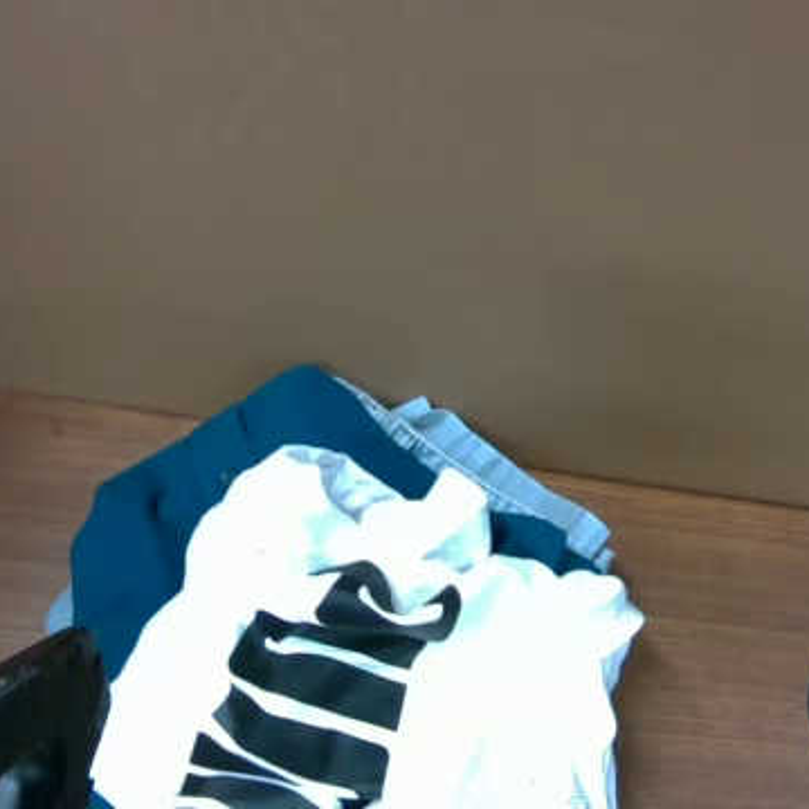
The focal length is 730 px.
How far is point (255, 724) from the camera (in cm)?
31.0
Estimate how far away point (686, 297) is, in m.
0.382
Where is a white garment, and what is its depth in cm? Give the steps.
Location: (396, 682)
Edge pixels: (147, 628), (639, 628)
Apparent size = 639 - 147 = 492 px
Physical size ~ 24.1 cm
Distance from the camera = focal length * physical size / apparent size = 730 * 24.1 / 492 = 35.8 cm
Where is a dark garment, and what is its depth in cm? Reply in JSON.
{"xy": [300, 412], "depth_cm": 42.0}
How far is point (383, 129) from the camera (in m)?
0.319
